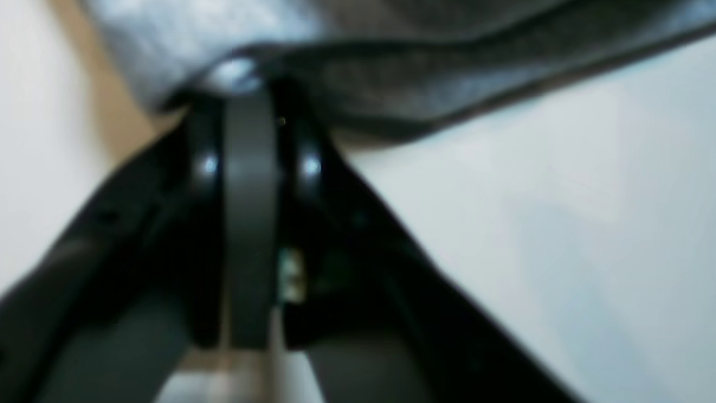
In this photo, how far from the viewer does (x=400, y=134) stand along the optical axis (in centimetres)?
15.5

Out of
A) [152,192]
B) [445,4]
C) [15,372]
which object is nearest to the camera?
[15,372]

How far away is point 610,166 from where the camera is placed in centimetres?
15.8

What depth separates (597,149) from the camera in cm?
15.8

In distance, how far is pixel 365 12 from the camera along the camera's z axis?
0.125 m

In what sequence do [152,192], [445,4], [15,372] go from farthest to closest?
[445,4]
[152,192]
[15,372]

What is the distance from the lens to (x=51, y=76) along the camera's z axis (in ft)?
0.422

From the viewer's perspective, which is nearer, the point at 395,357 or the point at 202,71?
the point at 395,357

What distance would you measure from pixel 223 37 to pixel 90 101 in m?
0.037

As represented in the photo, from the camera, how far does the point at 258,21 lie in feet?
0.387

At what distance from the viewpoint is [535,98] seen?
155mm

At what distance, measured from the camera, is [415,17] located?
0.126 meters

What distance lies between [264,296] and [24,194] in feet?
0.224

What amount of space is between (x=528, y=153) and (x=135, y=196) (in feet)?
0.328

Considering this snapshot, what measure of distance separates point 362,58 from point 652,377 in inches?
4.00

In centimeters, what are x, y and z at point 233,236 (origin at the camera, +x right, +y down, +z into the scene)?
(-1.9, 0.5, 9.6)

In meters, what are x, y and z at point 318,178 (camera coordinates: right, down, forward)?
(-0.006, -0.003, 0.094)

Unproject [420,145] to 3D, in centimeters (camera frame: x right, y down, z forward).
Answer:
(1.4, -1.4, 15.6)

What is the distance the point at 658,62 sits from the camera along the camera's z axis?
15.5 cm

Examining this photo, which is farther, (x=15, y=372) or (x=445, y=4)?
(x=445, y=4)
